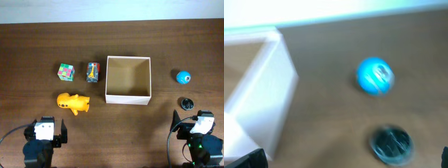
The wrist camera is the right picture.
Operator: How wide should I open the fingers to get around the dark disc at [393, 143]? (in cm)
Robot: Best guess: 5 cm.
Operator: What's the depth of the dark disc at [393, 143] in this frame? (in cm)
Robot: Maybe 22 cm.
